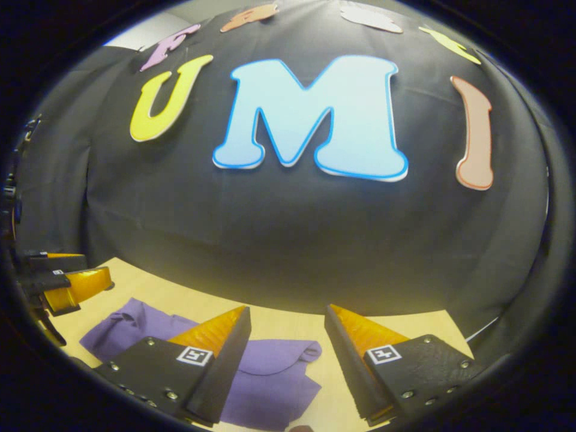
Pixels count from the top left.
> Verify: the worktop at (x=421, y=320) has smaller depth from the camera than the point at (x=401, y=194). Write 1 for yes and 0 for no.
0
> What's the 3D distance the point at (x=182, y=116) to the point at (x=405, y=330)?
around 0.780 m
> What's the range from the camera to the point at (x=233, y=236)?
around 0.370 m
